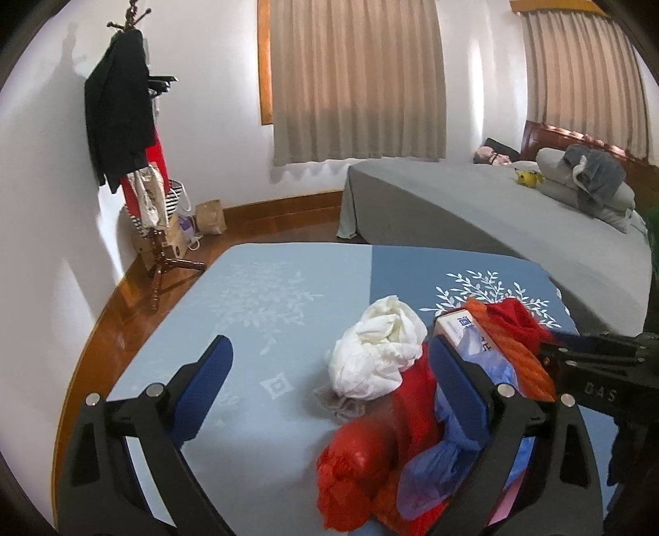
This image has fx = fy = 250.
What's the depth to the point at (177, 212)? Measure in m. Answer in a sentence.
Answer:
It's roughly 1.59m from the lens.
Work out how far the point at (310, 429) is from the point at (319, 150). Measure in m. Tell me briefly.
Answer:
Somewhere around 2.01m.
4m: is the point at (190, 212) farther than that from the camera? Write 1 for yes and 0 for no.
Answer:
0
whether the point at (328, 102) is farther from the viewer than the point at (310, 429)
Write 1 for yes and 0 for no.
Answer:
1
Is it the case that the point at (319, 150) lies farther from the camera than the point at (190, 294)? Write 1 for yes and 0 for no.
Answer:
1
